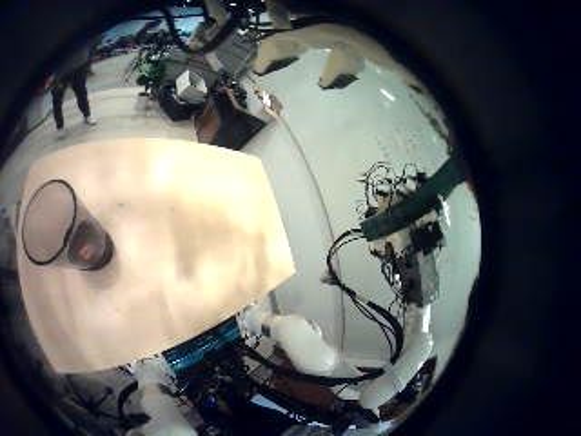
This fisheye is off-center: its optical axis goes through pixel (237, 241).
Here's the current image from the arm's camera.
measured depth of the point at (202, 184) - 20.0 inches
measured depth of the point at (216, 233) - 20.0 inches
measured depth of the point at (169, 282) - 14.8 inches
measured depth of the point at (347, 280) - 34.1 inches
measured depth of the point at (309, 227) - 42.0 inches
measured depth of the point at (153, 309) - 12.9 inches
